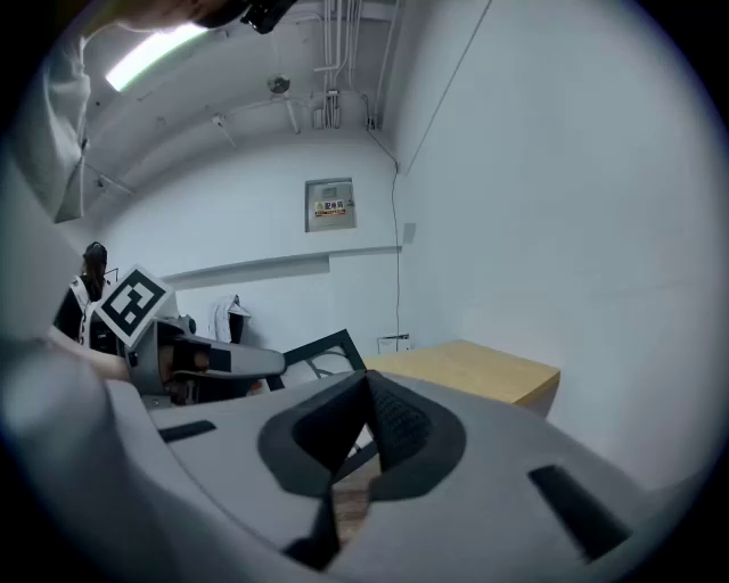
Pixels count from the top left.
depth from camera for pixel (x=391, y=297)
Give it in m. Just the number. 1.487
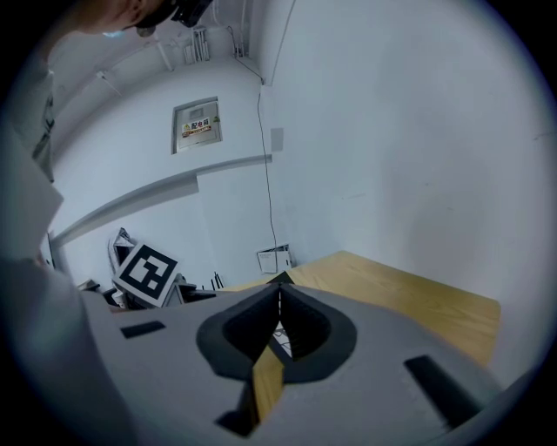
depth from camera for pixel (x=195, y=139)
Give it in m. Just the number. 0.932
